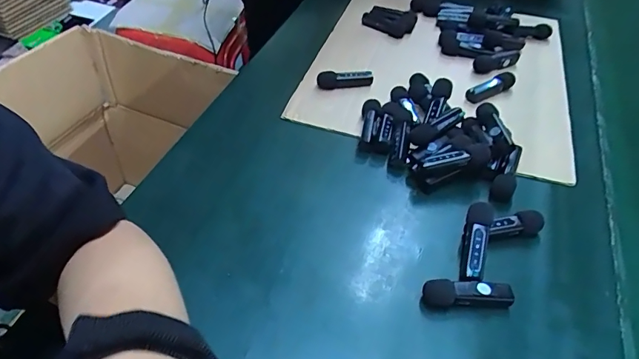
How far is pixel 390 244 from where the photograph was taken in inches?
14.70

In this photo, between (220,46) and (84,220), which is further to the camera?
(220,46)

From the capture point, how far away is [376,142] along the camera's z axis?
433 mm

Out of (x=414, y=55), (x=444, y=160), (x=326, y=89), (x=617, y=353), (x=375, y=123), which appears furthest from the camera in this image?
(x=414, y=55)

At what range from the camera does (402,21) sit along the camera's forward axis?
1.970 feet

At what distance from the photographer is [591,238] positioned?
38.4cm

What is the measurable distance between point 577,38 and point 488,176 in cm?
33.1

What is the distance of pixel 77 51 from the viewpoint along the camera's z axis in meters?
0.776

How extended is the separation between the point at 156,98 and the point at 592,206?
0.690 meters

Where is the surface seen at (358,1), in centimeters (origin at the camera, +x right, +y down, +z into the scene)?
(5.8, -26.9, 67.7)

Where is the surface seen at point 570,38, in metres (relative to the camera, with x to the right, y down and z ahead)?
(0.345, -0.194, 0.629)

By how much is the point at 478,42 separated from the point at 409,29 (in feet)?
0.312

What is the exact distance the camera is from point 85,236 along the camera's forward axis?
0.244 meters

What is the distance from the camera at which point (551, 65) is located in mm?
605

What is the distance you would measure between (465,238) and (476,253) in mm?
17

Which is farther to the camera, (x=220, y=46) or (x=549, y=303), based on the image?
(x=220, y=46)

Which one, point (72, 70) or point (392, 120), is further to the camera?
point (72, 70)

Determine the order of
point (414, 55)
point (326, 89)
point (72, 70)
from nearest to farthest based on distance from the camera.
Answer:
point (326, 89) → point (414, 55) → point (72, 70)

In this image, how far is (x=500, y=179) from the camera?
41.5 cm

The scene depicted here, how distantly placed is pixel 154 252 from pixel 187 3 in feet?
3.389

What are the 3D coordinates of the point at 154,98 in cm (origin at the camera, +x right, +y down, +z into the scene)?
(-30.3, -14.9, 79.4)

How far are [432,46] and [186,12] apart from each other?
29.03 inches

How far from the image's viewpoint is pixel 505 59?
554mm
